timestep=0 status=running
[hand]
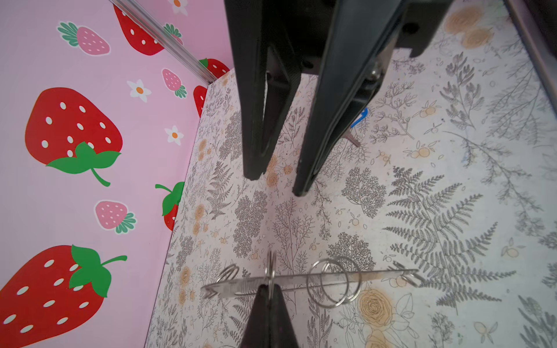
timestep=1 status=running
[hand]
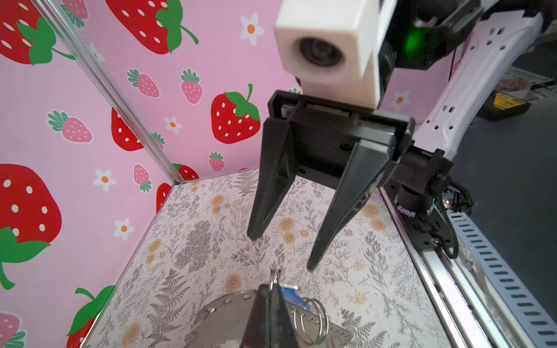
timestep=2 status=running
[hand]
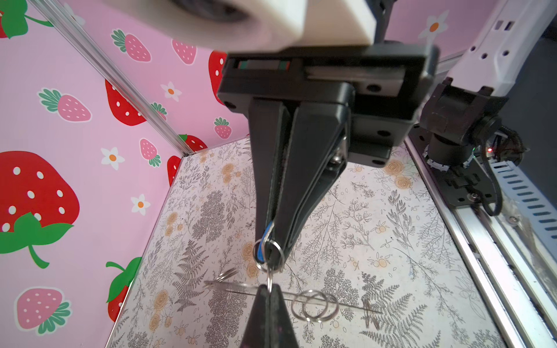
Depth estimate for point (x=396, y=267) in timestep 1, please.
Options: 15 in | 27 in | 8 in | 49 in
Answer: 15 in
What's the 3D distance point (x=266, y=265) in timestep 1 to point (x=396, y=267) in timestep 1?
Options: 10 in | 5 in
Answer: 10 in
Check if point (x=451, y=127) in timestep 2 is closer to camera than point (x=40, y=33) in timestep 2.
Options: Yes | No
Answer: Yes
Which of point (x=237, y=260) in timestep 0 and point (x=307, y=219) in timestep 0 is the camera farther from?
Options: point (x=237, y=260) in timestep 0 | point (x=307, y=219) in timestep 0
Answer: point (x=237, y=260) in timestep 0
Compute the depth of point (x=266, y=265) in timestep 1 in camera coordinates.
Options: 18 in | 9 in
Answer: 18 in
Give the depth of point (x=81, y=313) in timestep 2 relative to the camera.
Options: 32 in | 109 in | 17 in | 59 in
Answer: 17 in
